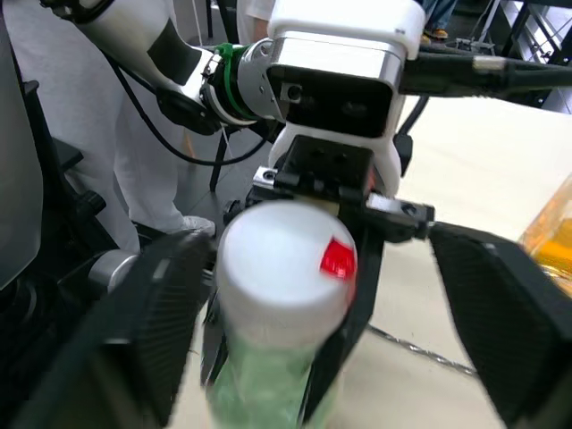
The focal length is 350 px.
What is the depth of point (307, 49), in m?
0.11
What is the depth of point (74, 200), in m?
0.50
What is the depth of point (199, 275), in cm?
8.5
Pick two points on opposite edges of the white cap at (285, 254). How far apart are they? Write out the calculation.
True span: about 4.3 cm
Opposite edges: (278, 347), (290, 200)
Span in pixels = sqrt((290 - 278)^2 + (347 - 200)^2) = 147 px
